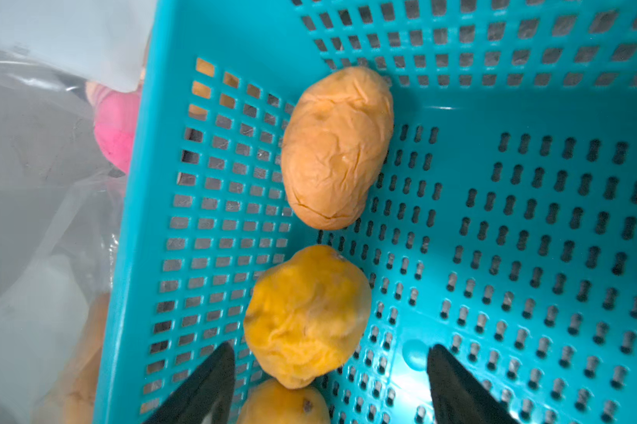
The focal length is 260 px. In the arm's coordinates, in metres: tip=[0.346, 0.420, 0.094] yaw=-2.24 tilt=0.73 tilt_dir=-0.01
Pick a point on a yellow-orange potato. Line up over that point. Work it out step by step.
Yellow-orange potato: at (306, 315)
Spot straight below the gripper: (394, 306)
Error right in the picture ≈ -0.029 m
Error up in the picture ≈ 0.003 m
Picture right, in the arm's axes = (cos(yaw), sin(yaw)) = (cos(-2.24), sin(-2.24)) = (-0.620, -0.784)
Picture up, in the arm's axes = (-sin(yaw), cos(yaw)) = (0.784, -0.620)
Move = error right × picture right + error up × picture up = -0.029 × (-0.620, -0.784) + 0.003 × (0.784, -0.620) = (0.020, 0.021) m
New position = tip + move = (0.346, 0.420) + (0.020, 0.021) = (0.366, 0.441) m
Distance to move = √(0.020² + 0.021²) = 0.029 m
Lined up before the move (within 0.02 m)? 0.029 ≥ 0.02, so no
